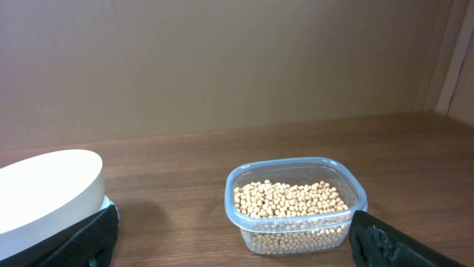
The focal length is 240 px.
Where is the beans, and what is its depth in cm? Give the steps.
Location: (289, 200)
Edges: (290, 186), (293, 252)
Span in pixels = √((293 − 290)² + (252 − 186)²) = 66 px
Real span ≈ 8.5 cm
Depth = focal length × real span ÷ span in pixels = 240 × 8.5 ÷ 66 = 30.9 cm
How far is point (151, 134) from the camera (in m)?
0.634
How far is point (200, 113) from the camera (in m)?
0.614
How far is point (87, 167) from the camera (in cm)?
34.6
